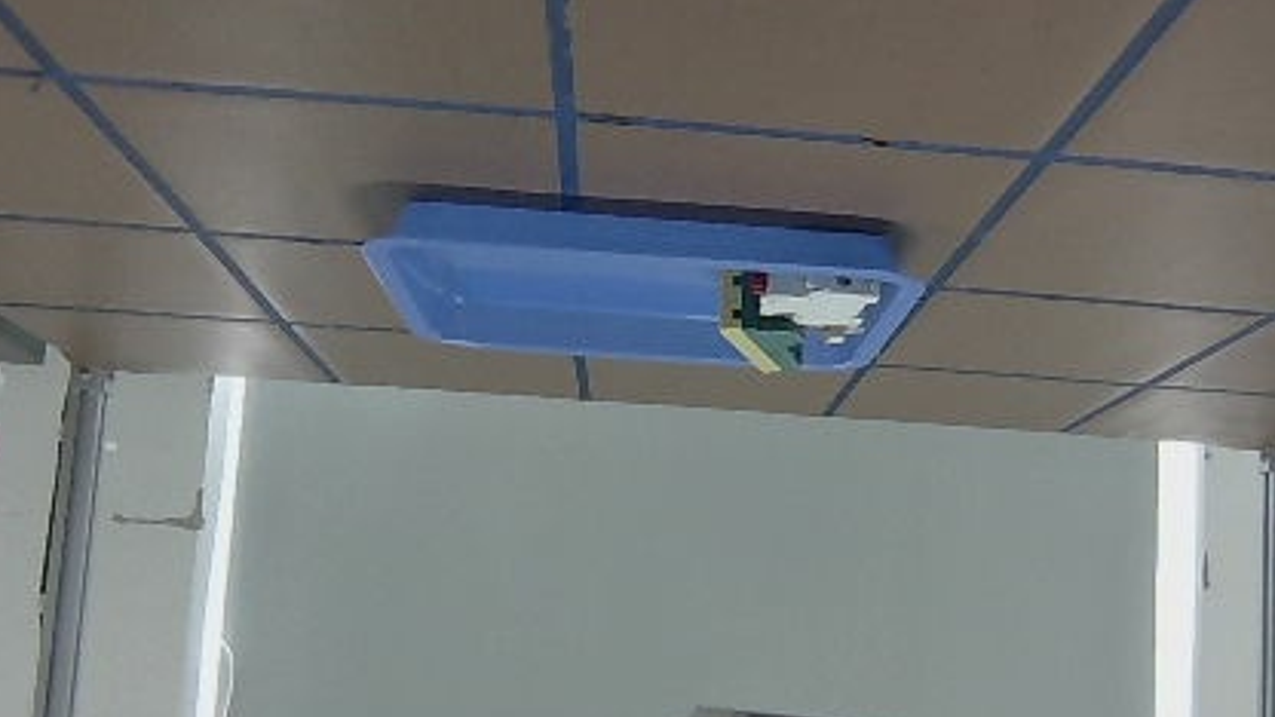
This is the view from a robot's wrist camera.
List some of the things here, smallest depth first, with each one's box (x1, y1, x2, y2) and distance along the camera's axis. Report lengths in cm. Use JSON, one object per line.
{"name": "white plastic piece", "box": [760, 279, 880, 334], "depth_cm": 88.0}
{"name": "blue plastic tray", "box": [362, 202, 923, 371], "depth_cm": 96.1}

